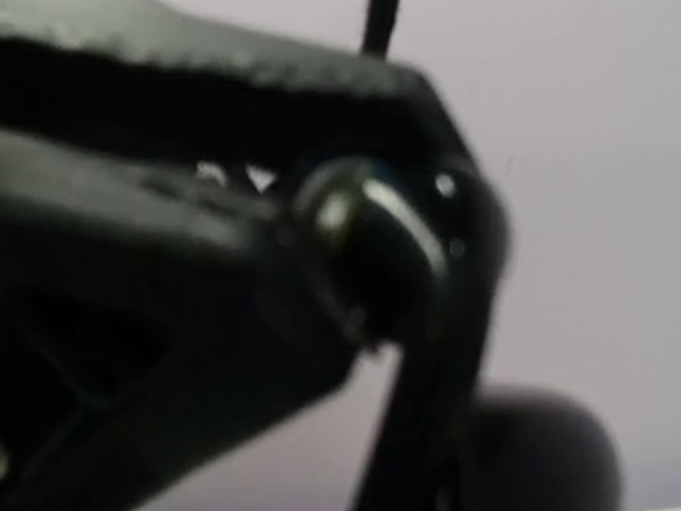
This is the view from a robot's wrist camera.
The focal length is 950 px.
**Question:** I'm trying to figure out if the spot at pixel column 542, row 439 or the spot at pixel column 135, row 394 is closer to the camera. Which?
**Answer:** The spot at pixel column 542, row 439.

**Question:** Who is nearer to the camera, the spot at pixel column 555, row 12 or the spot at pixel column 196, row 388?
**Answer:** The spot at pixel column 196, row 388.

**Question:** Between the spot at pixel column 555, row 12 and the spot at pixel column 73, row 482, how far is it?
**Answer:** 728 millimeters.

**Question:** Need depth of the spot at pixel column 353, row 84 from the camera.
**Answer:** 75 millimeters.

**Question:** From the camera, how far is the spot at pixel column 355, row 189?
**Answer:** 70 millimeters.

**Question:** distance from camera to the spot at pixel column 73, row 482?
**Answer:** 109 millimeters.

